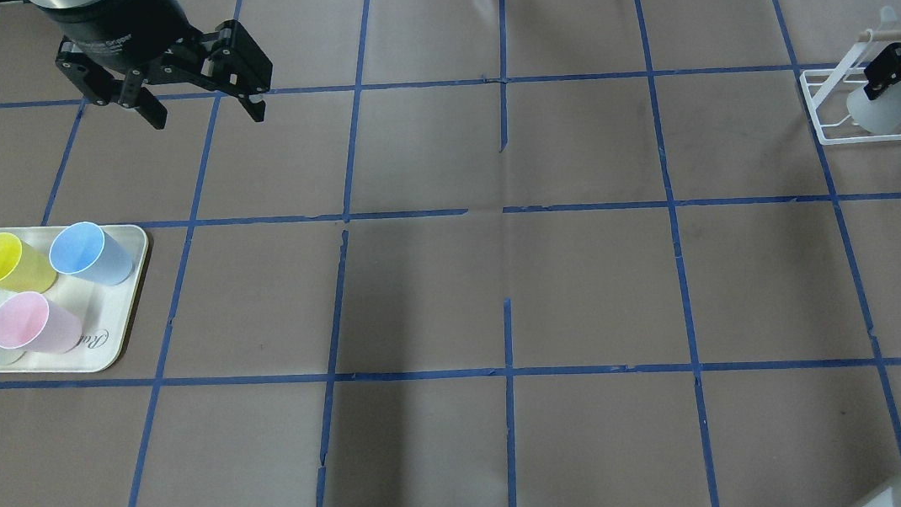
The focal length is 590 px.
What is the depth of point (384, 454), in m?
0.749
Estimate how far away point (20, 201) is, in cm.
94.2
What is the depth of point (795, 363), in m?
0.772
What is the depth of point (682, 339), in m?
0.795
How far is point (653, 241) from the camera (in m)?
0.852
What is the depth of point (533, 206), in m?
0.882
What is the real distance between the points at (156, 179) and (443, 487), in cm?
65.5
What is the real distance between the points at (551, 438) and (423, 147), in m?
0.474
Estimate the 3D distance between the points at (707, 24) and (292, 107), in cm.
71.6
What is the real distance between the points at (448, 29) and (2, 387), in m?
0.854
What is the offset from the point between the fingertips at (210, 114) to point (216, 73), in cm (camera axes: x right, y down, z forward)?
3.6, -2.2, -6.5
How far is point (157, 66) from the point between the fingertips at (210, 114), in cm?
8.8
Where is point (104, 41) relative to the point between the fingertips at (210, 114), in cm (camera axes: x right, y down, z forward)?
-0.2, -2.3, -14.5
